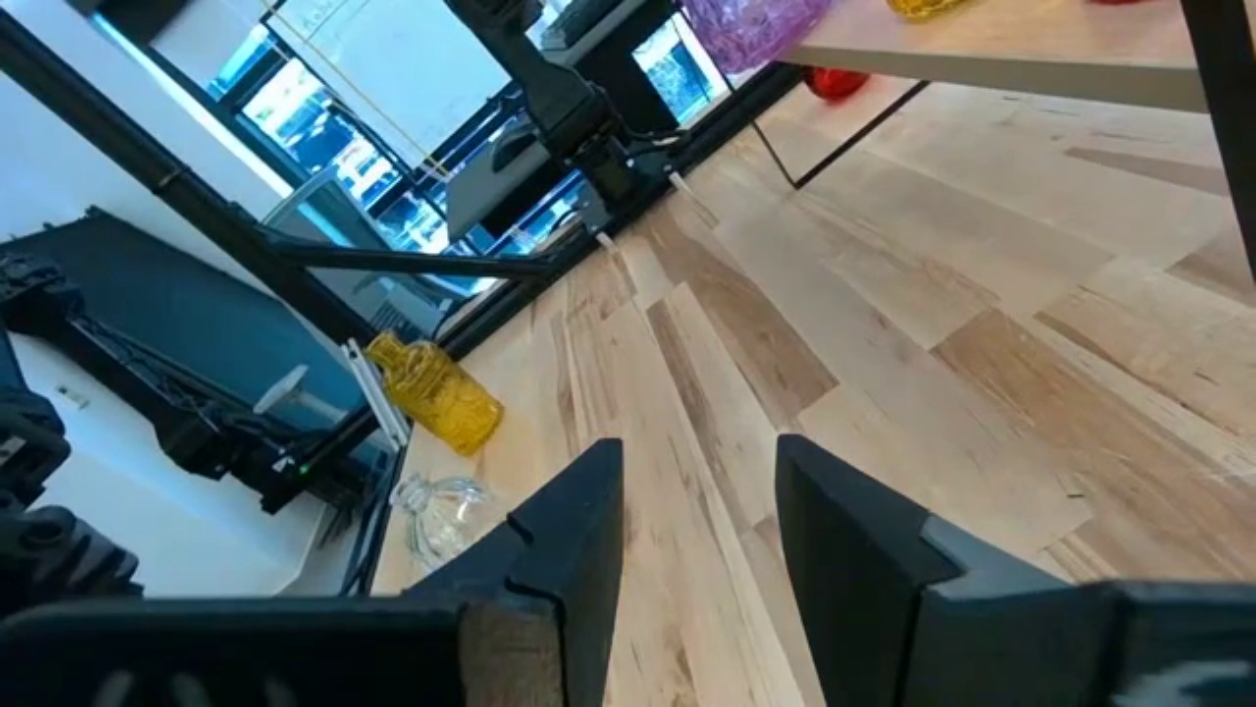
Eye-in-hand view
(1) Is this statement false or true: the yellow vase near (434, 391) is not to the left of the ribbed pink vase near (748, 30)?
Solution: false
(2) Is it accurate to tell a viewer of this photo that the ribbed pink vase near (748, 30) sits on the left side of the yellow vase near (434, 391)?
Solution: no
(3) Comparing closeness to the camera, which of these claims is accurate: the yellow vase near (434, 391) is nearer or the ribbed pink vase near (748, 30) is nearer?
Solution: the ribbed pink vase is nearer
